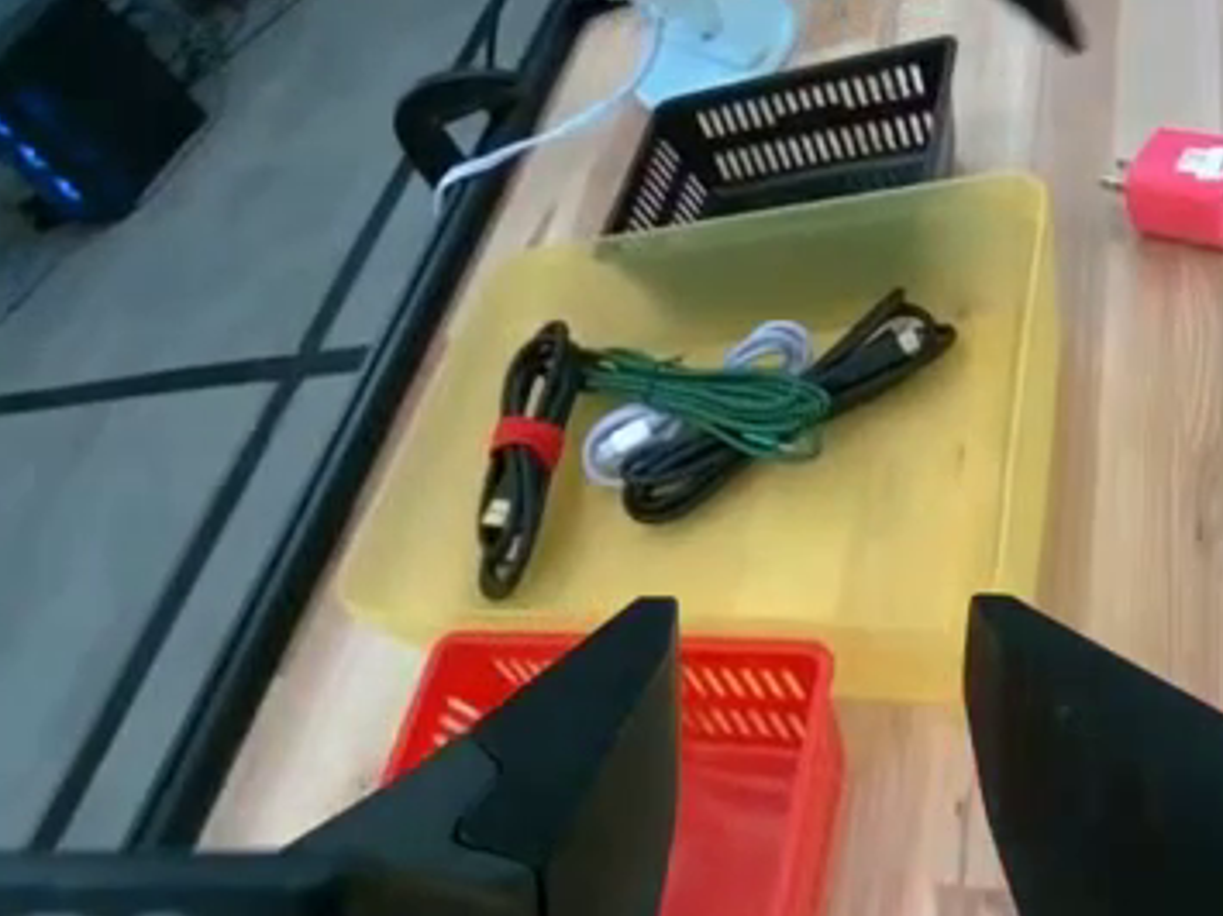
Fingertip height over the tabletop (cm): 24.1
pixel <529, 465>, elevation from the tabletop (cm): 2.8
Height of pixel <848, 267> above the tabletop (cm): 3.2
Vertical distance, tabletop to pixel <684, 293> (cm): 2.9
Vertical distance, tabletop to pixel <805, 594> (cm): 0.0
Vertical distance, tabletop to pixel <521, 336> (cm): 3.6
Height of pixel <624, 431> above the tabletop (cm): 1.7
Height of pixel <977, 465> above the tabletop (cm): 0.0
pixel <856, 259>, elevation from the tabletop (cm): 3.6
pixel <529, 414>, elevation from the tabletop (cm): 2.9
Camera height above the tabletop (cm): 33.5
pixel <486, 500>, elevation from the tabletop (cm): 2.5
